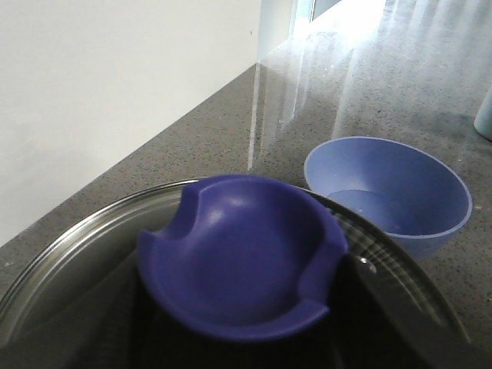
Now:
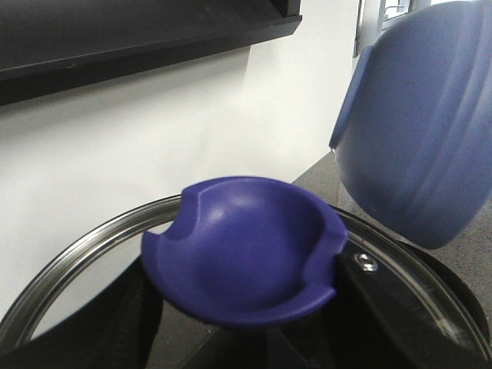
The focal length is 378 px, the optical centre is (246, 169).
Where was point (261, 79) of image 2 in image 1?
out of view
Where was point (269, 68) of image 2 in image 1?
out of view
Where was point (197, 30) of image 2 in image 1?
out of view
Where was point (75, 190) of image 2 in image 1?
out of view
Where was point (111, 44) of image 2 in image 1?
out of view
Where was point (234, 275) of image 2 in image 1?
moved
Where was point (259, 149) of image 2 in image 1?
[121, 59]
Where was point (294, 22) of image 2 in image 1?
out of view
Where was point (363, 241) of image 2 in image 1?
moved
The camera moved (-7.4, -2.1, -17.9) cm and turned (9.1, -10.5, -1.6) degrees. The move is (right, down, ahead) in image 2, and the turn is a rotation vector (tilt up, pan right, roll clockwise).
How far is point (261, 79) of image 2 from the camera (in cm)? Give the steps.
Match in image 1: out of view, so can't triangulate
Depth ≈ 56.3 cm
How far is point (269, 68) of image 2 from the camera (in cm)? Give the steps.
Match in image 1: out of view, so can't triangulate
Depth ≈ 57.1 cm
